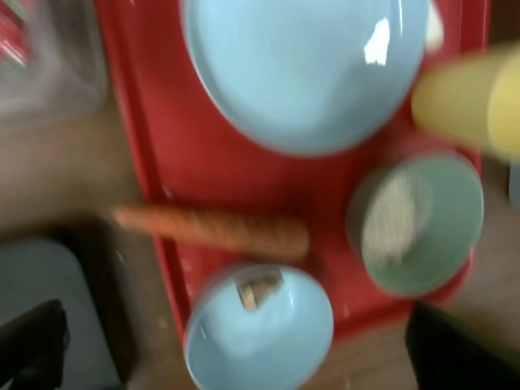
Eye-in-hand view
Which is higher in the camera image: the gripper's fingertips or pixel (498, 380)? the gripper's fingertips
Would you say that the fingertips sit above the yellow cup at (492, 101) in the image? no
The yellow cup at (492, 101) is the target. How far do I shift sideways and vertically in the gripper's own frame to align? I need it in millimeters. 164 right / 22 up
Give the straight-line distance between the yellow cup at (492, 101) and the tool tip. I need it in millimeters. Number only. 232
